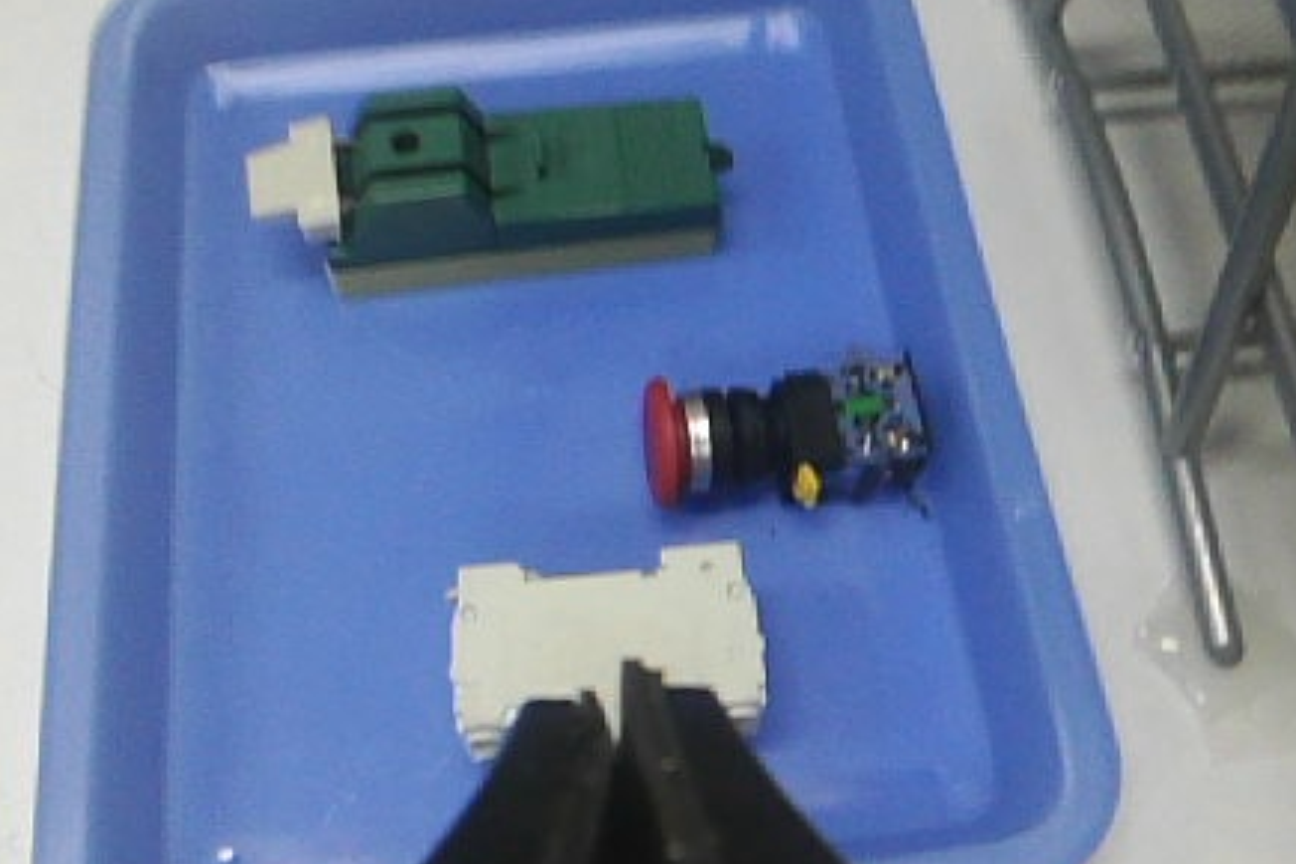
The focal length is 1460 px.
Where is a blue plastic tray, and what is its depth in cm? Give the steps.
Location: (293, 460)
Opposite edges: (60, 497), (1010, 387)
Size in the image = sqrt((1010 - 60)**2 + (497 - 387)**2) = 956 px
Physical size ~ 26.0 cm
Depth = focal length * physical size / size in the image = 1460 * 26.0 / 956 = 39.7 cm
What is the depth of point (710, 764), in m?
0.104
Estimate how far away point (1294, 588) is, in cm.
40.6
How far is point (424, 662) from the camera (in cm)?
39.7
